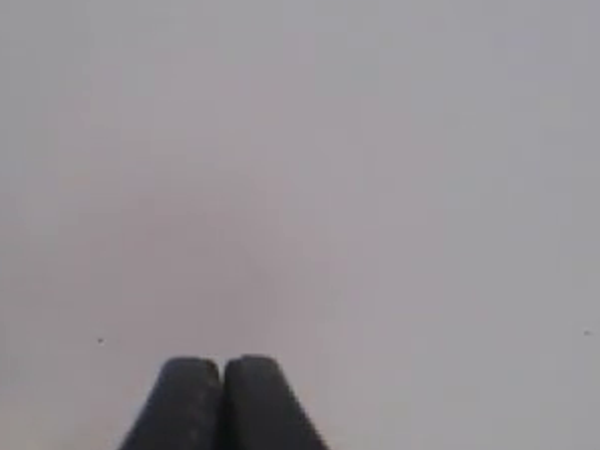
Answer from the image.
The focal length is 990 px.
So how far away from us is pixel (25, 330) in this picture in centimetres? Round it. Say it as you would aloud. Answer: sixty-six centimetres
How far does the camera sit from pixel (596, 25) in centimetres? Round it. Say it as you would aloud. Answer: fifty-nine centimetres
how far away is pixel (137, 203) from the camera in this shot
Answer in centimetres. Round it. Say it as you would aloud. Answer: sixty-three centimetres
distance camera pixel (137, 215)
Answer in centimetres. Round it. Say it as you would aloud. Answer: sixty-three centimetres
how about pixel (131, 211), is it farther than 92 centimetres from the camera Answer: no
